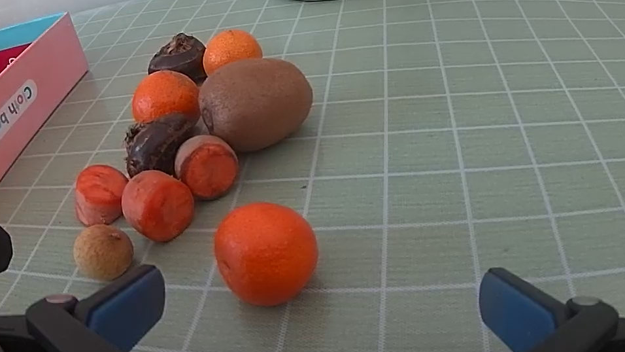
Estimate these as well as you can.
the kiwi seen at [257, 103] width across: 2.2 inches
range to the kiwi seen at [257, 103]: 9.3 inches
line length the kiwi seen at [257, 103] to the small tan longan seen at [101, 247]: 4.0 inches
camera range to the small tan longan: 7.6 inches
